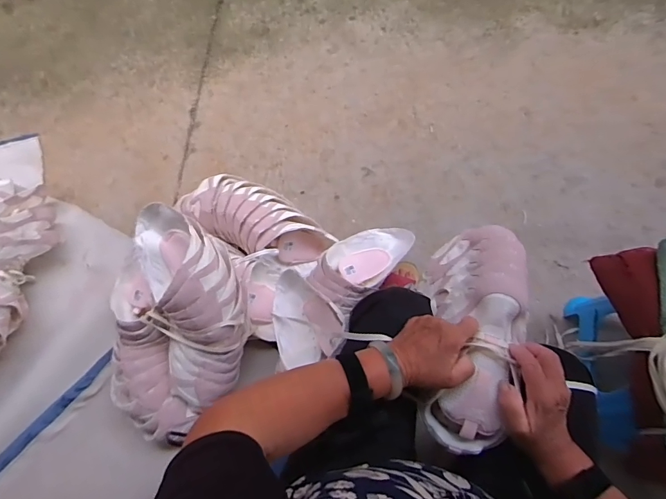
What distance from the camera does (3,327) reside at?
91.6cm

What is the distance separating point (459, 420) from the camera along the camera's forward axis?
1.521ft

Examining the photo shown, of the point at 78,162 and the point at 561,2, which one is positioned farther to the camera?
the point at 561,2

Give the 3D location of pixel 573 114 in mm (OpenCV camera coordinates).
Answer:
(748, -418, 1241)

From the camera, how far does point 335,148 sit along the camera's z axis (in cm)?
115.0

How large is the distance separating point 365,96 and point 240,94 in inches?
15.52

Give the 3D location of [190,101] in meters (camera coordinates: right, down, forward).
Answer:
(-0.450, -0.468, 1.263)

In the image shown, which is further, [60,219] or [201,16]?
[201,16]

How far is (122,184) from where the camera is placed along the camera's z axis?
115.1 cm

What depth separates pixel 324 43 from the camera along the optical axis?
4.202 ft

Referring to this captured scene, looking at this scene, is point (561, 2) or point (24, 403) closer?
point (24, 403)

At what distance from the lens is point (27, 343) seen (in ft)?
3.26

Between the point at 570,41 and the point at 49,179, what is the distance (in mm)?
1630

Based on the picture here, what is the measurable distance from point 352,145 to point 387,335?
2.504 ft

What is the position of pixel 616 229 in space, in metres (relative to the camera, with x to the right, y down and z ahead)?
(0.711, -0.051, 1.002)

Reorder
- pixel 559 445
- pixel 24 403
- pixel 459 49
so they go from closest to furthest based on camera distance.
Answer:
pixel 559 445 → pixel 24 403 → pixel 459 49

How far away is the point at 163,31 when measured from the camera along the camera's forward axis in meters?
1.37

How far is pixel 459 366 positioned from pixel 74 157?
1208 millimetres

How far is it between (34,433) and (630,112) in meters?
1.74

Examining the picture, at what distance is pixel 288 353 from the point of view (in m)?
0.74

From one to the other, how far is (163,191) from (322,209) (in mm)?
464

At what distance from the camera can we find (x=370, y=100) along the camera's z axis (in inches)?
49.54

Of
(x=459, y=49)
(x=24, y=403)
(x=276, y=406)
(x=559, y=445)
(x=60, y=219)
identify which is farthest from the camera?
(x=459, y=49)
